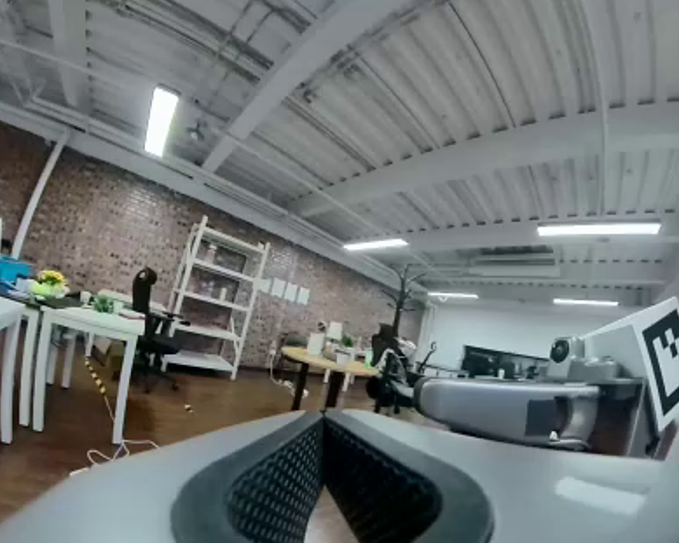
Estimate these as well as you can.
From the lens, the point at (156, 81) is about 207cm away.
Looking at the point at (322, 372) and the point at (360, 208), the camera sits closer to the point at (360, 208).
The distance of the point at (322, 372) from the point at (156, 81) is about 518cm.
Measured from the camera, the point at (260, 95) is 183cm away.
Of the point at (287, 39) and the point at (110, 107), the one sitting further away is the point at (110, 107).
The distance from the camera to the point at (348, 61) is 178cm.
